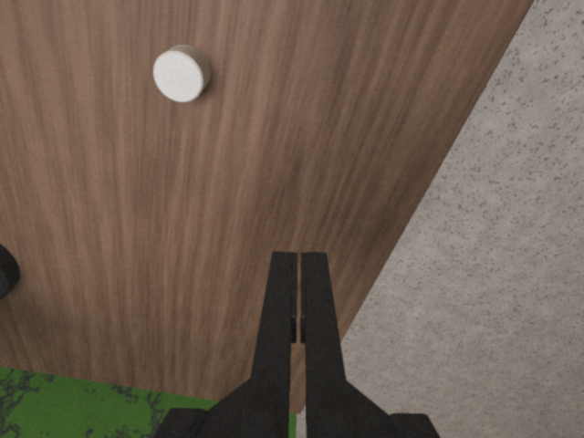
Operator: If you stretched a string from the surface at (x=507, y=180) straight to the cylinder at (x=182, y=73), how long would it be? Use centimeters.
Robot: Approx. 117.8 centimetres.
Operator: Camera distance of the cylinder at (x=182, y=73)? Use centimeters.
Robot: Approx. 21.2 centimetres.
Operator: What depth does the camera see the surface at (x=201, y=247) at? Use centimeters.
Robot: Approx. 32.2 centimetres.
Operator: How far into the scene is the surface at (x=552, y=147), counting from the camera? Use centimeters.
Robot: Approx. 105.4 centimetres.
Operator: depth of the surface at (x=432, y=87)
Use centimeters.
Robot: Approx. 23.3 centimetres.
Operator: Which is closer to where the photo was taken from, the surface at (x=439, y=318) or the surface at (x=507, y=180)?
Robot: The surface at (x=507, y=180).
Operator: What depth would a depth sensor at the camera report for the surface at (x=151, y=349)? Use centimeters.
Robot: Approx. 41.8 centimetres.
Operator: I'd like the distance from the camera to the surface at (x=101, y=354). Use centimeters.
Robot: Approx. 42.6 centimetres.
